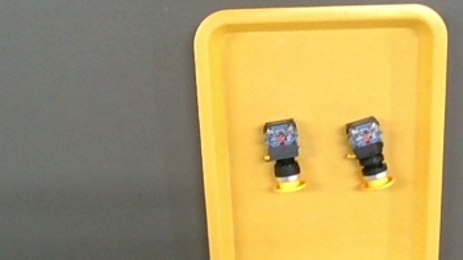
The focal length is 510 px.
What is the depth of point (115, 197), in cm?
60.7
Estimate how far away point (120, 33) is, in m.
0.561
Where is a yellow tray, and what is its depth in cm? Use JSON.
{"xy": [221, 237], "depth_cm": 59.4}
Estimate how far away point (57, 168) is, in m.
0.599
